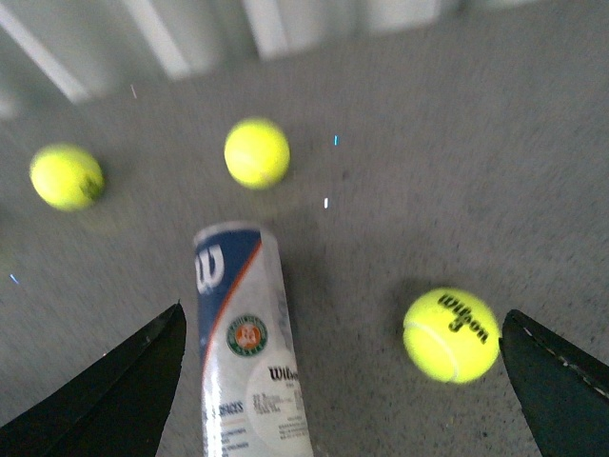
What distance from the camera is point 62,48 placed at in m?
0.50

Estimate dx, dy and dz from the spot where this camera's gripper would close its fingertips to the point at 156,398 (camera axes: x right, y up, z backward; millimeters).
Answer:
(-41, -15, 15)

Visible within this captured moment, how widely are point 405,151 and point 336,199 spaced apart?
0.10 meters

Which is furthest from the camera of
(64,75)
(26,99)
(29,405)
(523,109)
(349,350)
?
(26,99)

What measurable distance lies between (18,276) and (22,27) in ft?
0.99

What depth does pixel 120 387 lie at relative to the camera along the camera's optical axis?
71mm

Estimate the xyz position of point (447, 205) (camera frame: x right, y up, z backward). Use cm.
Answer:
(14.1, 2.8, -37.3)

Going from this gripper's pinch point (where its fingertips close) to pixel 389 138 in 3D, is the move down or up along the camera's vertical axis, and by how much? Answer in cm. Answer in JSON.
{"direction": "up", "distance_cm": 12.9}

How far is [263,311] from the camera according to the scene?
29.3cm

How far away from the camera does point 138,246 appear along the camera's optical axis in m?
0.42

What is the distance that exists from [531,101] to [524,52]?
3.15 inches

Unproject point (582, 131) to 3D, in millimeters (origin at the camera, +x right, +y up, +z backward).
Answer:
(283, 103, -383)

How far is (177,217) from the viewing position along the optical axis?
1.421 ft

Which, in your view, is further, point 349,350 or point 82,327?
point 82,327

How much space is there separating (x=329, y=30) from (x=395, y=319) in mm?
414

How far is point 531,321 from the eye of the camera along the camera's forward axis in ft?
0.30

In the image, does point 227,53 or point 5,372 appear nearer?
point 5,372

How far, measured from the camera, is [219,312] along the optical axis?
0.29 m

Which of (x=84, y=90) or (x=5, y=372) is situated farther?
(x=84, y=90)

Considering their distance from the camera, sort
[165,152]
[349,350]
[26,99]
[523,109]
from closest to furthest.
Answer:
[349,350]
[523,109]
[165,152]
[26,99]

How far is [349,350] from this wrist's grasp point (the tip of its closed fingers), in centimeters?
24.2

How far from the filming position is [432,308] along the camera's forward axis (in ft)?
0.90

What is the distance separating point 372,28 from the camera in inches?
20.81

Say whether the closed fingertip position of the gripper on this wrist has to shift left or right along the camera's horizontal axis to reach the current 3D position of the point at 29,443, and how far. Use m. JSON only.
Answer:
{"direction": "left", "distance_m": 0.050}

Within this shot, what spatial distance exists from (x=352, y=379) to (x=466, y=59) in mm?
400

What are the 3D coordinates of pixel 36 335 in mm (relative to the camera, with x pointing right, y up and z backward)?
(-284, -108, -396)

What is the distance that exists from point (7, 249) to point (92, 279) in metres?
0.14
